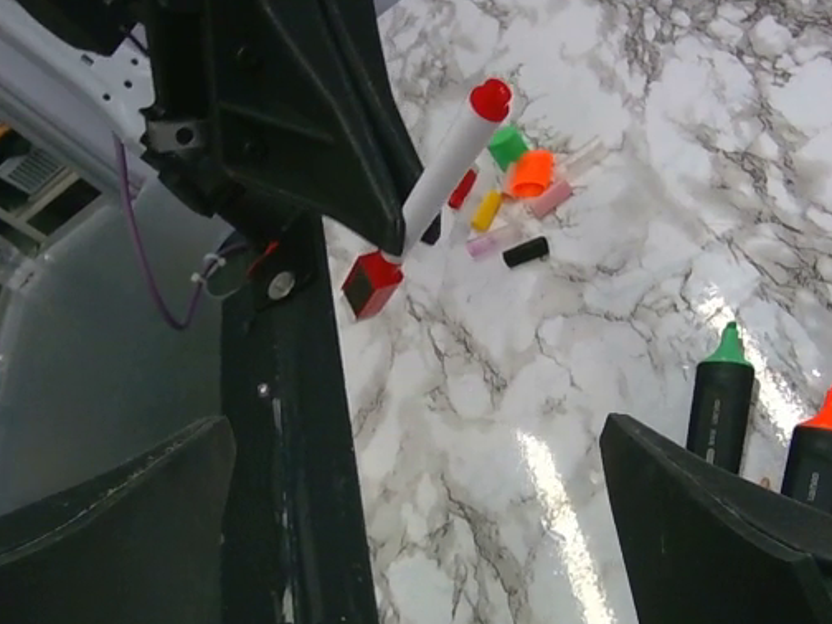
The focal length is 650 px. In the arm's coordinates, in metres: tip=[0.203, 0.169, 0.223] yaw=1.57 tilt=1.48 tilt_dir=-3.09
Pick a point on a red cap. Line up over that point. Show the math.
Red cap: at (831, 416)
Going straight down, the gripper lands at: (657, 603)
Offset right in the picture ≈ 0.094 m
Offset up in the picture ≈ 0.065 m
Picture right, in the arm's axes = (cos(yaw), sin(yaw)) = (cos(1.57), sin(1.57)) = (0.001, 1.000)
Picture up, in the arm's axes = (-sin(yaw), cos(yaw)) = (-1.000, 0.001)
Move = offset right · picture right + offset up · picture up = 0.094 · (0.001, 1.000) + 0.065 · (-1.000, 0.001) = (-0.065, 0.094) m
Goal = tip + move = (0.203, 0.169) + (-0.065, 0.094) = (0.138, 0.263) m
Distance to move = √((-0.065)² + 0.094²) = 0.114 m
Lined up before moving (within 0.02 m)? 0.114 ≥ 0.02, so no
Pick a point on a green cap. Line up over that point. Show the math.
Green cap: at (728, 350)
Going straight down, the gripper lands at: (657, 603)
Offset right in the picture ≈ 0.061 m
Offset up in the picture ≈ 0.112 m
Picture right, in the arm's axes = (cos(yaw), sin(yaw)) = (cos(1.57), sin(1.57)) = (0.001, 1.000)
Picture up, in the arm's axes = (-sin(yaw), cos(yaw)) = (-1.000, 0.001)
Move = offset right · picture right + offset up · picture up = 0.061 · (0.001, 1.000) + 0.112 · (-1.000, 0.001) = (-0.112, 0.061) m
Goal = tip + move = (0.203, 0.169) + (-0.112, 0.061) = (0.091, 0.230) m
Distance to move = √((-0.112)² + 0.061²) = 0.128 m
Lined up before moving (within 0.02 m)? 0.128 ≥ 0.02, so no
